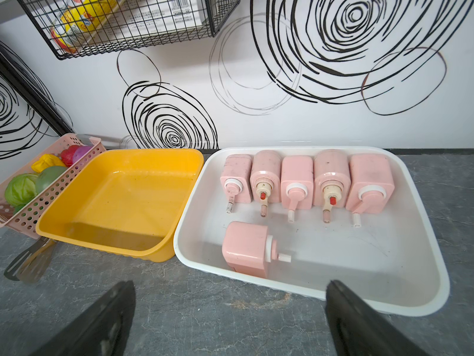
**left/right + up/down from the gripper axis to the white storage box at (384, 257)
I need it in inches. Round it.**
Right by 9in, down by 6in

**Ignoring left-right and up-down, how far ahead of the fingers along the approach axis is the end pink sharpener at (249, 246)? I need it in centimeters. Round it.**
15cm

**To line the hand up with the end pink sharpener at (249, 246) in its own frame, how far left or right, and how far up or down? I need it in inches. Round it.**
Right by 1in, down by 5in

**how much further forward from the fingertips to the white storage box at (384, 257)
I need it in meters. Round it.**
0.16m

